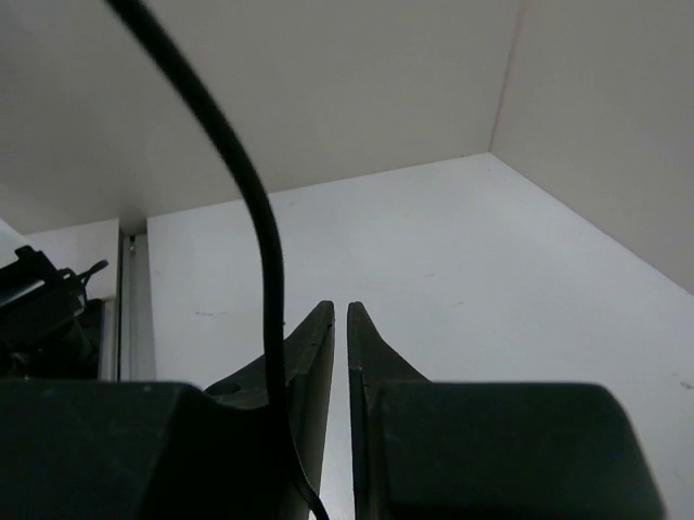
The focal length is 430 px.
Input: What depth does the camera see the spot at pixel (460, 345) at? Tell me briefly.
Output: The z-distance from the camera to the spot at pixel (460, 345) is 0.513 m.
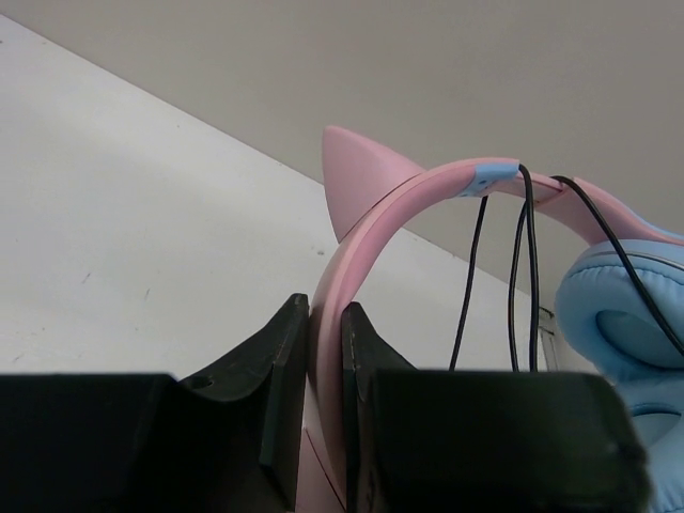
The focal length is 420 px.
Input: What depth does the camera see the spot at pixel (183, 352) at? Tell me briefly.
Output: The z-distance from the camera to the spot at pixel (183, 352) is 0.473 m.
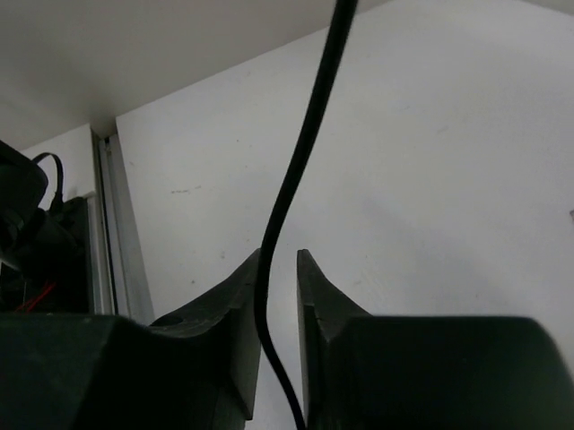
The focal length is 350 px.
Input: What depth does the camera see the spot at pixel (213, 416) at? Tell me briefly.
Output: The z-distance from the camera to the spot at pixel (213, 416) is 0.066 m.
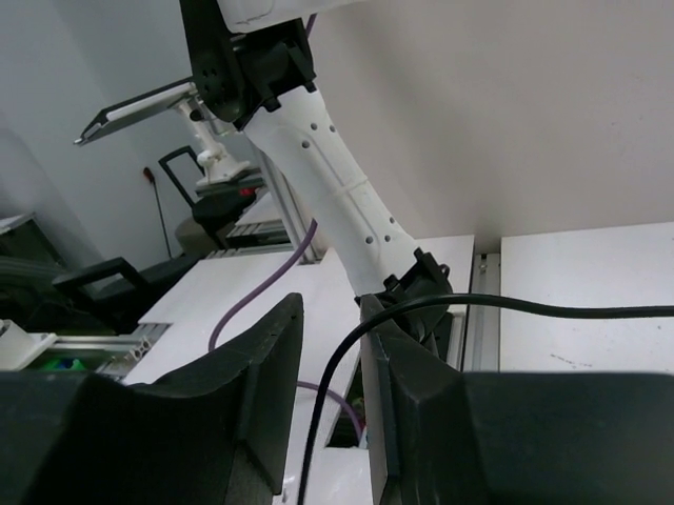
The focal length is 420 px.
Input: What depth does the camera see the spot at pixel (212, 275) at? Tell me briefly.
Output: The z-distance from the camera to the spot at pixel (212, 275) is 0.858 m.
